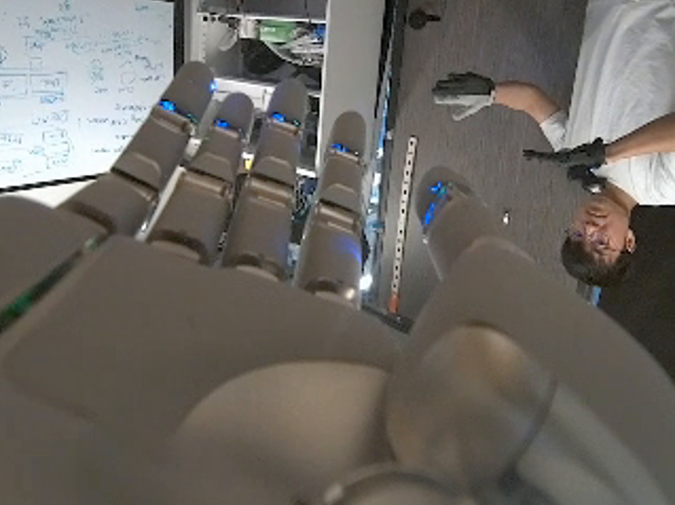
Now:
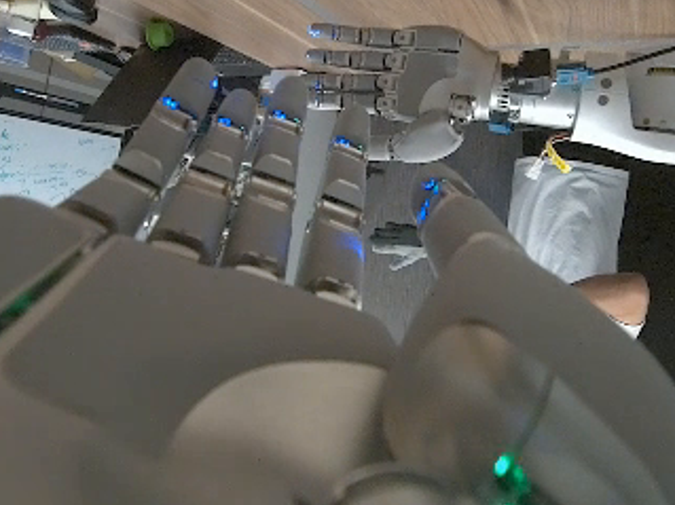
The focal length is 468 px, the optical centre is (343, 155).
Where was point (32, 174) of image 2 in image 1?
[99, 43]
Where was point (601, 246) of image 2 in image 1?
out of view
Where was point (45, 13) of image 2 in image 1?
out of view
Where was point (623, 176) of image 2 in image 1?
out of view
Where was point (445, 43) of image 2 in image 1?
out of view
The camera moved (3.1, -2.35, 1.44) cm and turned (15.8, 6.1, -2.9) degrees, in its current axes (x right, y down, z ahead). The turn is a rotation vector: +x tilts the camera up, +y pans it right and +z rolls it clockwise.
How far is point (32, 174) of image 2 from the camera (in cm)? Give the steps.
In image 1: (99, 43)
Lens distortion: small, but non-square pixels can throw off triangulation
Estimated depth ≈ 189.1 cm
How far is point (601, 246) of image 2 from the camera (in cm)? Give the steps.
In image 1: out of view, so can't triangulate
Estimated depth ≈ 119.3 cm
